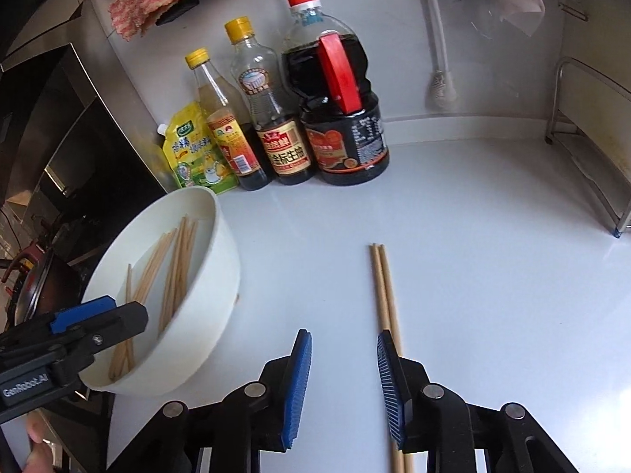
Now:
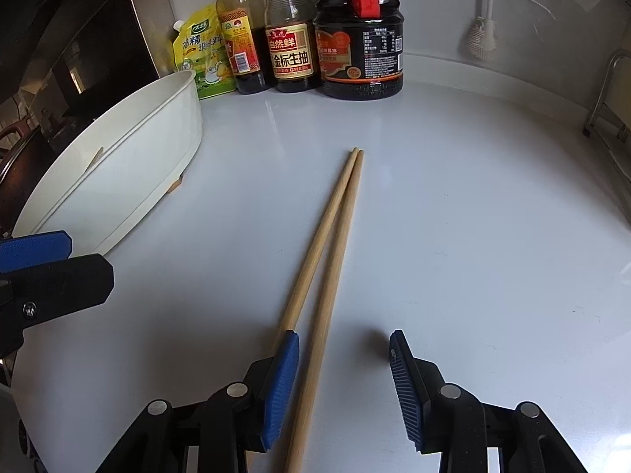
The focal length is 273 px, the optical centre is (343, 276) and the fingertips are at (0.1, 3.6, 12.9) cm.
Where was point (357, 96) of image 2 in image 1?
[355, 179]
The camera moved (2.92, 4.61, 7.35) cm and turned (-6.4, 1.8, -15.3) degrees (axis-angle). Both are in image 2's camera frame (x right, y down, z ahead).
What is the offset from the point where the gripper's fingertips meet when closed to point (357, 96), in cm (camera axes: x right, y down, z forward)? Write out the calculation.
In image 1: (355, 179)
Lens distortion: too large to triangulate
Depth ≈ 25.5 cm
Right of the camera ≈ 1.5 cm
Down from the camera ≈ -20.2 cm
From the fingertips = (right, down, depth) − fingertips = (1.5, -20.2, 25.5) − (0.1, 3.6, 12.9) = (1.4, -23.8, 12.6) cm
Between the fingers? no
